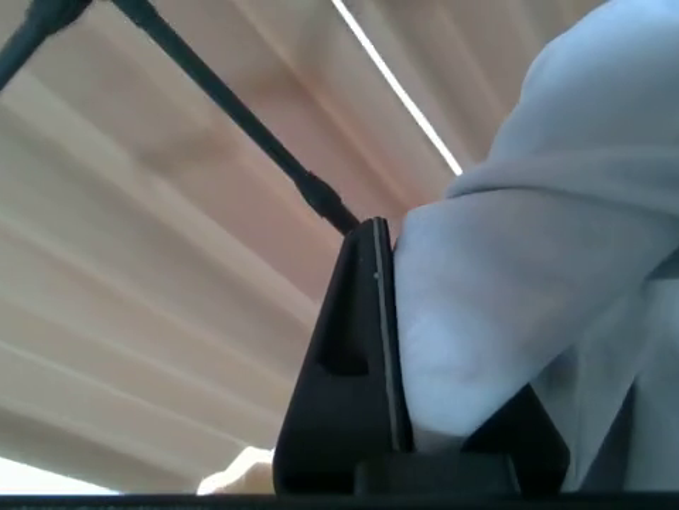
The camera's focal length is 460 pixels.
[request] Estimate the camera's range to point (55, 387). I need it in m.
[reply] The camera is 1.142 meters from point (55, 387).
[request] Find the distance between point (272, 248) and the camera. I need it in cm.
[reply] Roughly 86.2 centimeters from the viewpoint.
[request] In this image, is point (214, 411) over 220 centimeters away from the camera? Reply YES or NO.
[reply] NO
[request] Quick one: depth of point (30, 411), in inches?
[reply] Somewhere near 47.7 inches.
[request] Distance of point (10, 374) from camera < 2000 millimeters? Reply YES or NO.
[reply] YES
